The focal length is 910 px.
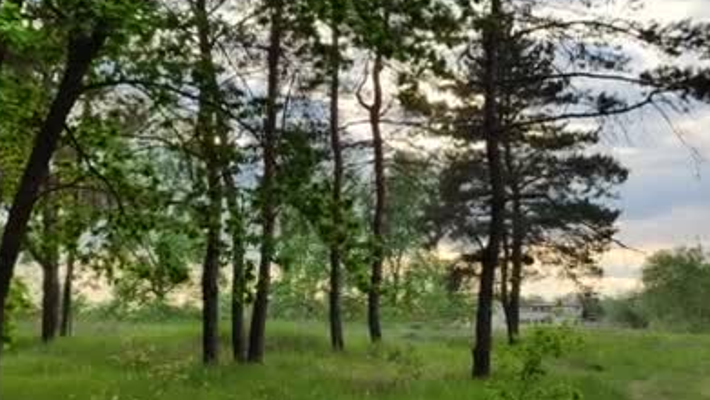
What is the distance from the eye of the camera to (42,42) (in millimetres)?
10158

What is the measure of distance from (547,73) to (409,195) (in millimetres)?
18689

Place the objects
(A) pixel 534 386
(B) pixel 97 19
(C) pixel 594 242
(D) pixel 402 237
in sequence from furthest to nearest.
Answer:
1. (D) pixel 402 237
2. (C) pixel 594 242
3. (A) pixel 534 386
4. (B) pixel 97 19

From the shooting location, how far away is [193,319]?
55.1 meters

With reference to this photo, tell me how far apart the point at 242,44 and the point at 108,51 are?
7.31 m

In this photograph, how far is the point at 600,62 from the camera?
18822 millimetres

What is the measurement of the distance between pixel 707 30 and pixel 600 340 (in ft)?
82.8

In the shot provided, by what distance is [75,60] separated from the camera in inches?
524

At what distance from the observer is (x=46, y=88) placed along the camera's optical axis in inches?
630

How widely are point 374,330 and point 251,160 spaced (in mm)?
18774

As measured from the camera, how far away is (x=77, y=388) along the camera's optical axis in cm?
1694

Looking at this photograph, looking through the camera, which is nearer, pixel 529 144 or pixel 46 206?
pixel 46 206

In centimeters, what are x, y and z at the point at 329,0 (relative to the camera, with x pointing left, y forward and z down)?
(38, 1394, -303)

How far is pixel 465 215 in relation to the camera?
116 ft

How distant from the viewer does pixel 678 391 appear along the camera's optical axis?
76.6 feet

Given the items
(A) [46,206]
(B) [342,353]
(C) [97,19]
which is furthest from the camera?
(B) [342,353]

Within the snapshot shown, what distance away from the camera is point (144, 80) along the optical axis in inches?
512

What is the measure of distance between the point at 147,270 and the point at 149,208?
1104 mm

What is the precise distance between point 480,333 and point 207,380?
6449mm

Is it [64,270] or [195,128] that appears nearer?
[195,128]

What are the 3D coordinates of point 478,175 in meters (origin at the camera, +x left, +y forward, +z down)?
(-4.73, 34.57, -0.94)

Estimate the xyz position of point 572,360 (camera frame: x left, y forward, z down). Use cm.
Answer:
(-767, 3150, 565)

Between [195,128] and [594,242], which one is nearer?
[195,128]
